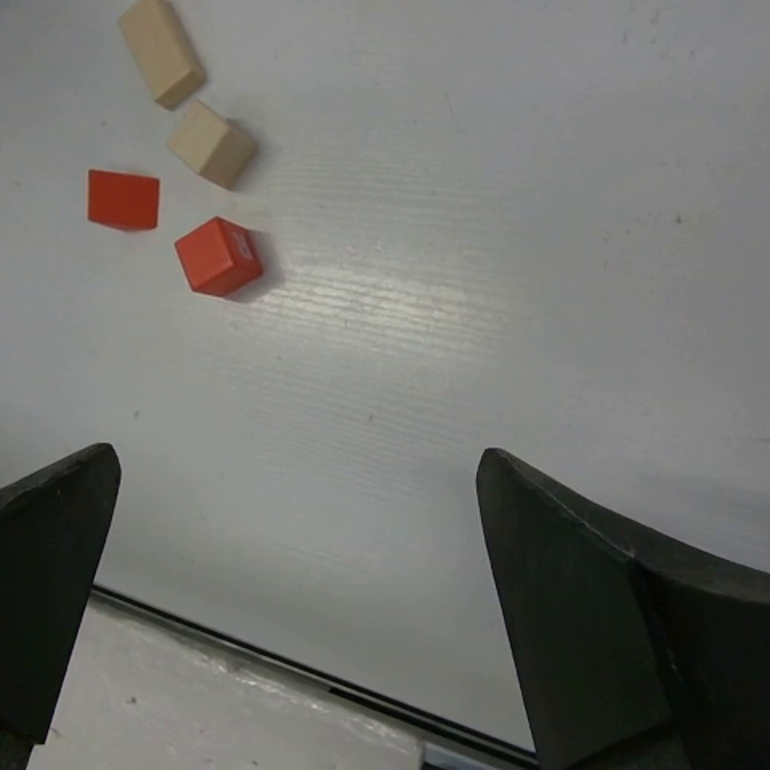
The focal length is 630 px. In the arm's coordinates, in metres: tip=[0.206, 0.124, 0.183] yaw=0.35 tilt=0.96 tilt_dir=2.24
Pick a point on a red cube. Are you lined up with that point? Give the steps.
Red cube: at (217, 255)
Going straight down, the gripper lands at: (452, 428)
Error right in the image ≈ -0.109 m
Error up in the image ≈ 0.086 m
Image right, in the arm's axes = (cos(yaw), sin(yaw)) = (cos(0.35), sin(0.35)) = (0.939, 0.343)
Image up, in the arm's axes = (-sin(yaw), cos(yaw)) = (-0.343, 0.939)
Move = error right × image right + error up × image up = -0.109 × (0.939, 0.343) + 0.086 × (-0.343, 0.939) = (-0.132, 0.043) m
Goal = tip + move = (0.206, 0.124) + (-0.132, 0.043) = (0.074, 0.167) m
Distance to move = √((-0.132)² + 0.043²) = 0.139 m
Lined up (within 0.02 m)? 0.139 ≥ 0.02, so no
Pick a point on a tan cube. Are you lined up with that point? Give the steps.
Tan cube: at (210, 141)
Going straight down, the gripper lands at: (452, 428)
Error right in the image ≈ -0.113 m
Error up in the image ≈ 0.145 m
Image right, in the arm's axes = (cos(yaw), sin(yaw)) = (cos(0.35), sin(0.35)) = (0.939, 0.343)
Image up, in the arm's axes = (-sin(yaw), cos(yaw)) = (-0.343, 0.939)
Move = error right × image right + error up × image up = -0.113 × (0.939, 0.343) + 0.145 × (-0.343, 0.939) = (-0.156, 0.097) m
Goal = tip + move = (0.206, 0.124) + (-0.156, 0.097) = (0.050, 0.221) m
Distance to move = √((-0.156)² + 0.097²) = 0.184 m
Lined up (within 0.02 m)? 0.184 ≥ 0.02, so no
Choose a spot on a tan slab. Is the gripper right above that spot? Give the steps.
Tan slab: at (164, 52)
Going straight down, the gripper lands at: (452, 428)
Error right in the image ≈ -0.153 m
Error up in the image ≈ 0.206 m
Image right, in the arm's axes = (cos(yaw), sin(yaw)) = (cos(0.35), sin(0.35)) = (0.939, 0.343)
Image up, in the arm's axes = (-sin(yaw), cos(yaw)) = (-0.343, 0.939)
Move = error right × image right + error up × image up = -0.153 × (0.939, 0.343) + 0.206 × (-0.343, 0.939) = (-0.214, 0.141) m
Goal = tip + move = (0.206, 0.124) + (-0.214, 0.141) = (-0.008, 0.265) m
Distance to move = √((-0.214)² + 0.141²) = 0.256 m
Lined up (within 0.02 m)? 0.256 ≥ 0.02, so no
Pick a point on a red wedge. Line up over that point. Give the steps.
Red wedge: at (124, 199)
Going straight down, the gripper lands at: (452, 428)
Error right in the image ≈ -0.181 m
Error up in the image ≈ 0.128 m
Image right, in the arm's axes = (cos(yaw), sin(yaw)) = (cos(0.35), sin(0.35)) = (0.939, 0.343)
Image up, in the arm's axes = (-sin(yaw), cos(yaw)) = (-0.343, 0.939)
Move = error right × image right + error up × image up = -0.181 × (0.939, 0.343) + 0.128 × (-0.343, 0.939) = (-0.214, 0.058) m
Goal = tip + move = (0.206, 0.124) + (-0.214, 0.058) = (-0.008, 0.182) m
Distance to move = √((-0.214)² + 0.058²) = 0.222 m
Lined up before the move (within 0.02 m)? 0.222 ≥ 0.02, so no
